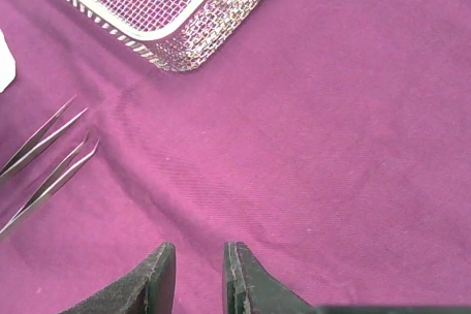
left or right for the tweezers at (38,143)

Left

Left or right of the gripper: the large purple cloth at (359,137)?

Right

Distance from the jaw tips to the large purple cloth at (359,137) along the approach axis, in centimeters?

13.2 centimeters

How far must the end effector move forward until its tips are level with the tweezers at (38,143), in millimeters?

177 millimeters

